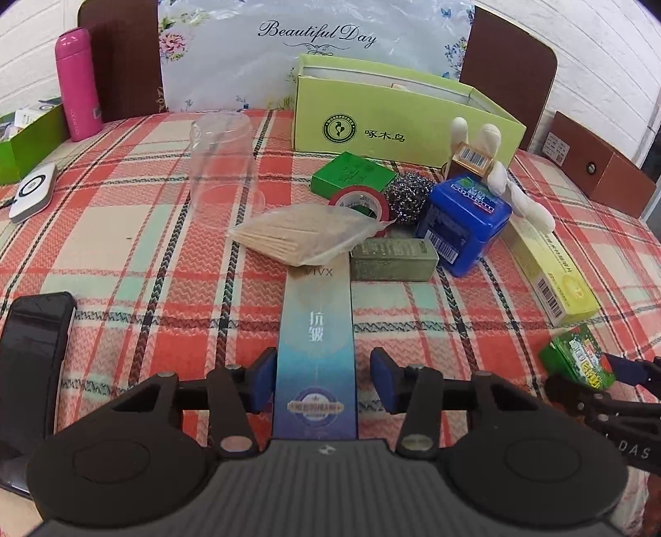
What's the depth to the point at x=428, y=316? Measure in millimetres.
Maybe 195 millimetres.

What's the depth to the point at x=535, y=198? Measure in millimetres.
Maybe 353 millimetres.

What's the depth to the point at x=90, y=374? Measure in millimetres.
Maybe 134 millimetres.

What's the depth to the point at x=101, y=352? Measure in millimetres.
Maybe 145 millimetres.

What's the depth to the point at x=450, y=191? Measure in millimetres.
Maybe 202 millimetres.

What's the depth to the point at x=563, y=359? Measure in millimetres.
Maybe 164 millimetres.

